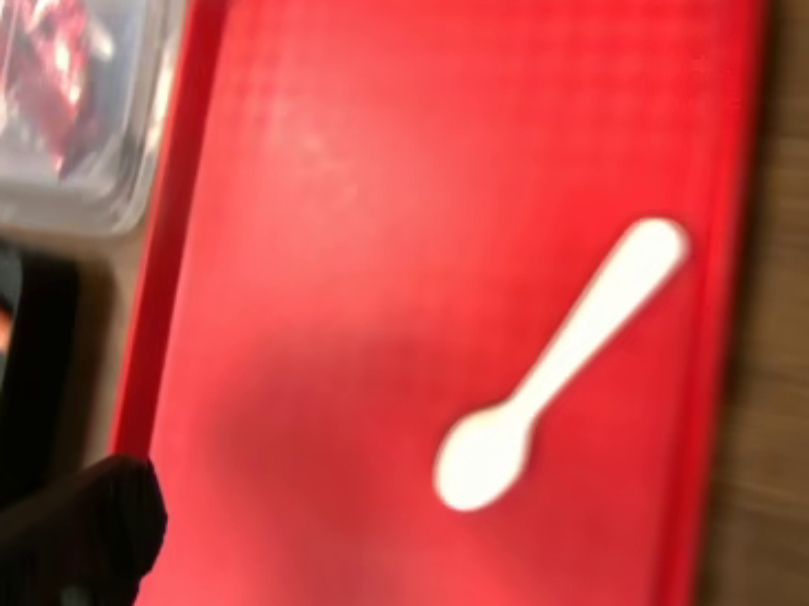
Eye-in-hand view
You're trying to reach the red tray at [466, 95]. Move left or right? left
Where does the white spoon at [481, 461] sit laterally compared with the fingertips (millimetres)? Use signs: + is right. -5
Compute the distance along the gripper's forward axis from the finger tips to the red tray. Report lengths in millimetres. 271
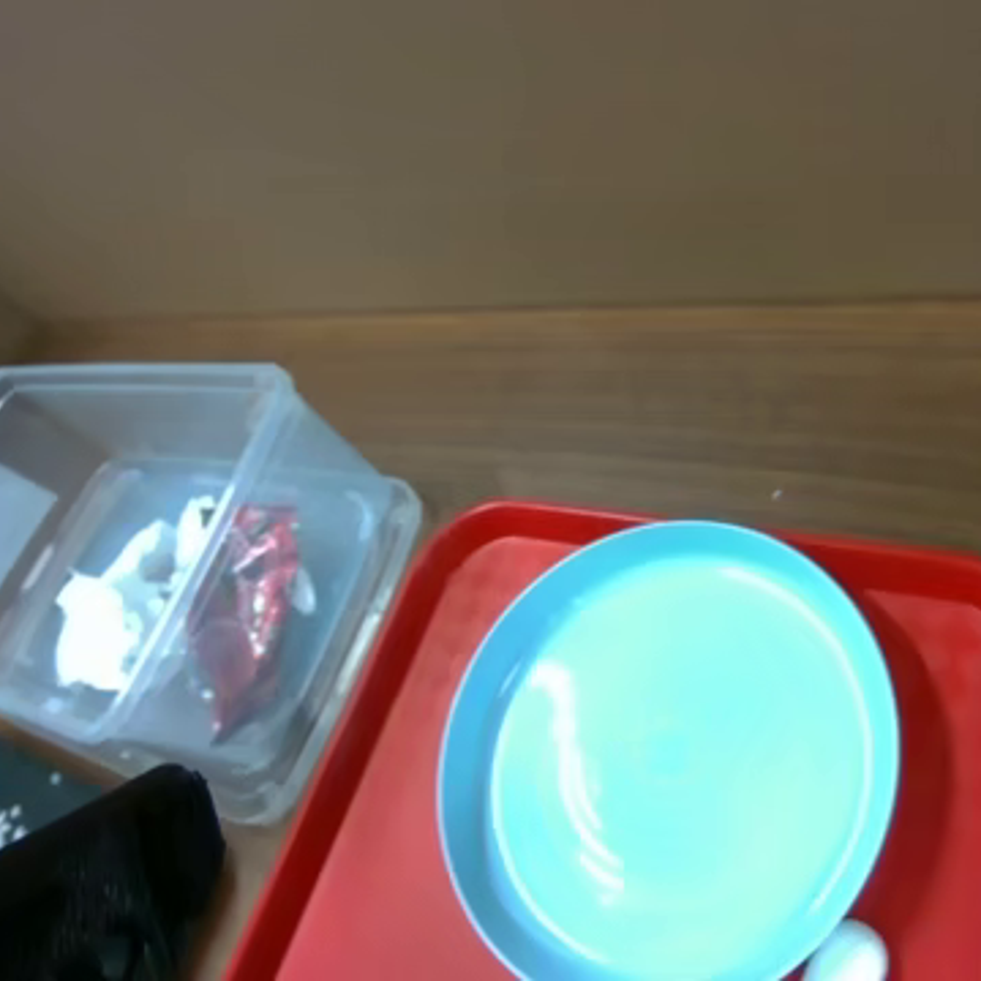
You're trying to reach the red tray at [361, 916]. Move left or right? left
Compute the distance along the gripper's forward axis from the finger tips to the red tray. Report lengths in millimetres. 189
